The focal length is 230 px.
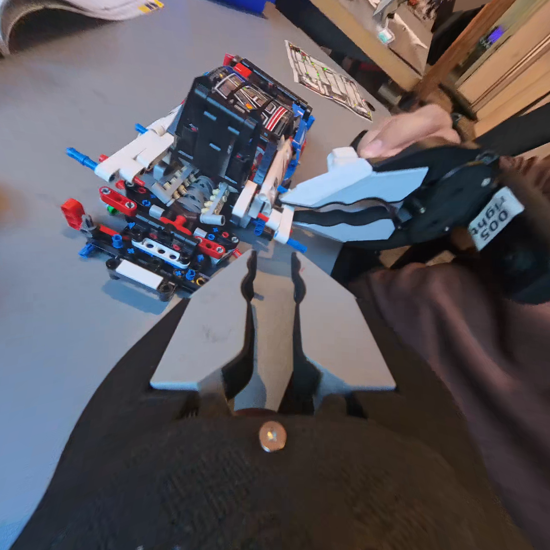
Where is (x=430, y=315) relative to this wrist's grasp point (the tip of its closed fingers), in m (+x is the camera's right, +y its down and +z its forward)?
(0.146, 0.053, 0.065)

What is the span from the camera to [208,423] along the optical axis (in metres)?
0.05

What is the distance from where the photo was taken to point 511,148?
864 mm

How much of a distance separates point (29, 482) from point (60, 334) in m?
0.07

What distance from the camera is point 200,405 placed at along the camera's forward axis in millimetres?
64

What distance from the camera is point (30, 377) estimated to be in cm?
11.8

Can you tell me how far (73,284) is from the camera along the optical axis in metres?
0.14

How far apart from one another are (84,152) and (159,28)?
0.26 metres

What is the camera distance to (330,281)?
0.10 m

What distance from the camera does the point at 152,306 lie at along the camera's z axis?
15.8cm

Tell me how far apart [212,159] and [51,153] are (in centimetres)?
12.3

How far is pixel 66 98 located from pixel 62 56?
5.8 cm

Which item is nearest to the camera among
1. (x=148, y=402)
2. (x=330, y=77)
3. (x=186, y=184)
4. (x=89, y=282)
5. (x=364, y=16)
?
(x=148, y=402)

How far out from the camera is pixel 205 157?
0.530 ft

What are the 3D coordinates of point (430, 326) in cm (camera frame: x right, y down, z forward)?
(14.2, 4.7, 21.0)

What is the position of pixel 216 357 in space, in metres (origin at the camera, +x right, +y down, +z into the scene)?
(-0.018, 0.025, 0.071)

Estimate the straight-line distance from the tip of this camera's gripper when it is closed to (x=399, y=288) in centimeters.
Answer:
17.9

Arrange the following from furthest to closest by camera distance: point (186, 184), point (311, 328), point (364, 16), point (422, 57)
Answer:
point (422, 57) > point (364, 16) > point (186, 184) > point (311, 328)

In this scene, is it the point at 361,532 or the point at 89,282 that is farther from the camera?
the point at 89,282

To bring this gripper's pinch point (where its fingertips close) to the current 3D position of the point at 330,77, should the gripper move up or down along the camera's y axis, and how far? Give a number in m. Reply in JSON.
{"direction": "up", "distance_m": 0.414}

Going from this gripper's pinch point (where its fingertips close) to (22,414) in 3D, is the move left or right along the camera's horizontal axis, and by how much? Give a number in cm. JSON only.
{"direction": "left", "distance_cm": 12.2}

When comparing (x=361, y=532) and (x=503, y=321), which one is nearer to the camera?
(x=361, y=532)

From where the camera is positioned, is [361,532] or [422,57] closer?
[361,532]

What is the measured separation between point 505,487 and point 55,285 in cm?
29.4

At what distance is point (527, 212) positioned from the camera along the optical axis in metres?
0.15

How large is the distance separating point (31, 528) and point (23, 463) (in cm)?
10.4

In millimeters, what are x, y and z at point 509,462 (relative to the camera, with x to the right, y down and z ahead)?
(142, 113, 140)
